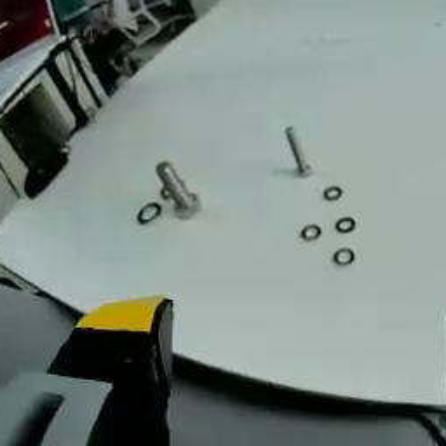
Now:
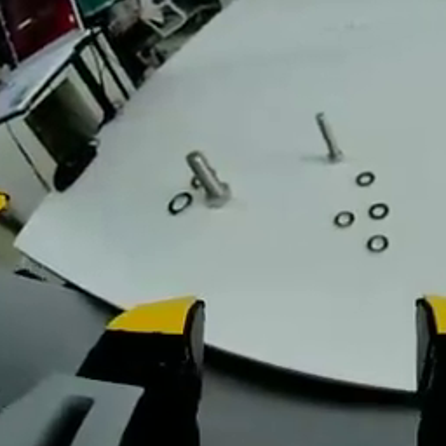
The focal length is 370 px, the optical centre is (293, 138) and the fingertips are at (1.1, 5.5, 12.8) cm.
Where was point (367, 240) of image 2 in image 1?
[334, 253]
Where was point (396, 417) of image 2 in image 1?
[364, 426]
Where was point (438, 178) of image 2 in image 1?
[405, 193]
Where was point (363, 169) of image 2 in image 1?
[331, 184]
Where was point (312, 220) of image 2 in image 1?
[280, 233]
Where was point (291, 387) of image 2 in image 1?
[261, 397]
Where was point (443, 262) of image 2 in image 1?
[413, 272]
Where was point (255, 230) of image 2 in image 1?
[224, 242]
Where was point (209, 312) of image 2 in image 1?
[179, 322]
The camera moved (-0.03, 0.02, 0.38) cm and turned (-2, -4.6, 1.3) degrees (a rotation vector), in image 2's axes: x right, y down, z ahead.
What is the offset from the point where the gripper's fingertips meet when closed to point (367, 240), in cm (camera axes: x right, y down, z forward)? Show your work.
In image 1: (334, 253)
Lens distortion: small
Without the rotation = (334, 253) rotated by (2, 4.6, -1.3) degrees = (366, 239)
Shift in x = 366 − 367 = -1 px, too small to triangulate
Depth ≈ 31.0 cm
Right of the camera ≈ 6.5 cm
Down from the camera ≈ 8.9 cm
From the fingertips = (right, down, depth) − fingertips = (6.5, 8.9, 31.0) − (1.1, 5.5, 12.8) = (5.4, 3.4, 18.2) cm
Would the fingertips close on that exact spot? no
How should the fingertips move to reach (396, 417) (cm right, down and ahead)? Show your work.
In image 1: (364, 426)
Lens distortion: too large to triangulate
Depth ≈ 19.1 cm
Right of the camera ≈ 7.0 cm
Down from the camera ≈ 18.9 cm
From the fingertips = (right, down, depth) − fingertips = (7.0, 18.9, 19.1) − (1.1, 5.5, 12.8) = (5.9, 13.4, 6.3) cm
Would the fingertips close on that exact spot? no
